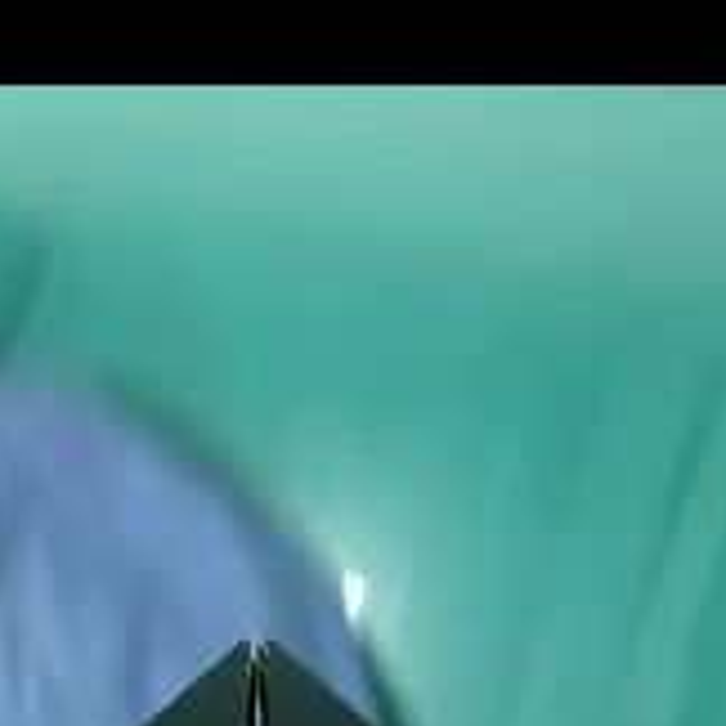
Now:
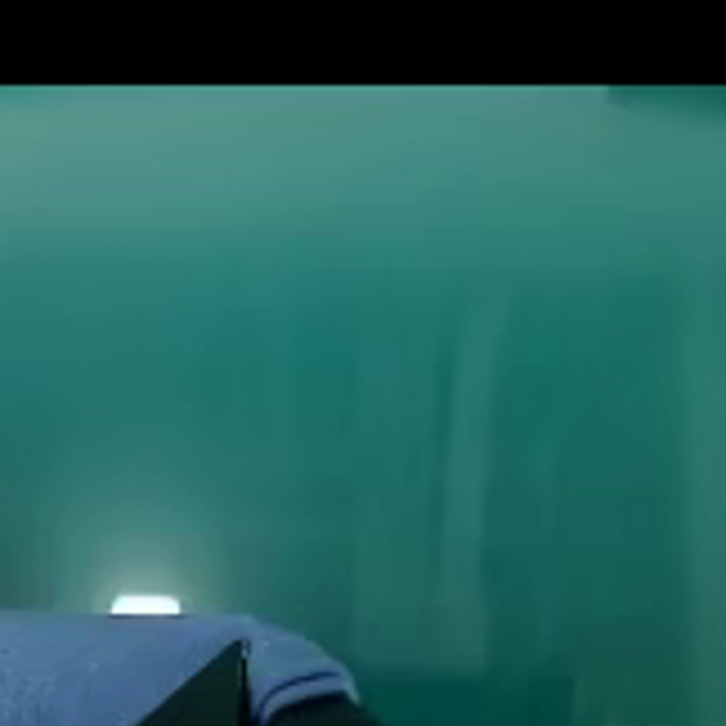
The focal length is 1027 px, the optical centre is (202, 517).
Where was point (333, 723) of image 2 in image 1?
on the gripper
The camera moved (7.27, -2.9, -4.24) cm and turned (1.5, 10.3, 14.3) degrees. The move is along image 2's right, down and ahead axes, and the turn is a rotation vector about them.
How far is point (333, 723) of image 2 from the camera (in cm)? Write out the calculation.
Same point in image 1: it moves with the camera, so can't triangulate
Depth ≈ 13.6 cm
